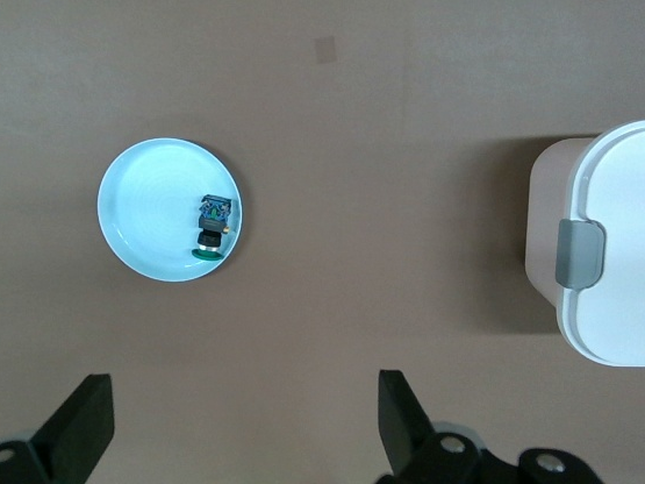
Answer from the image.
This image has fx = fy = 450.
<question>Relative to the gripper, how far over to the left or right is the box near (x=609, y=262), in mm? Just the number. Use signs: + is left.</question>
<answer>-316</answer>
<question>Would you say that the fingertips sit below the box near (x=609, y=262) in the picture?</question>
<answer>yes</answer>
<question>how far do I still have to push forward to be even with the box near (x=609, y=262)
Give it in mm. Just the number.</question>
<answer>247</answer>
